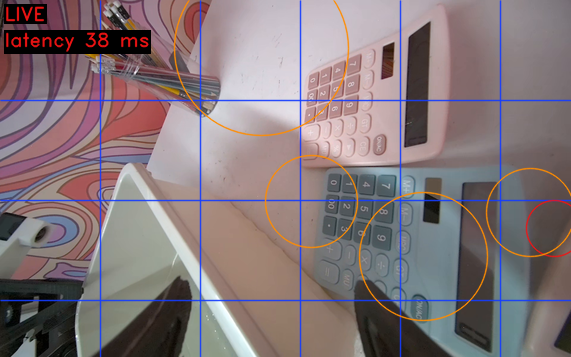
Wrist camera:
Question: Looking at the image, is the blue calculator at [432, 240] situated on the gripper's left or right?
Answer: I'm going with right.

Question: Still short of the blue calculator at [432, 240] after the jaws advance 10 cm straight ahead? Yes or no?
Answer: no

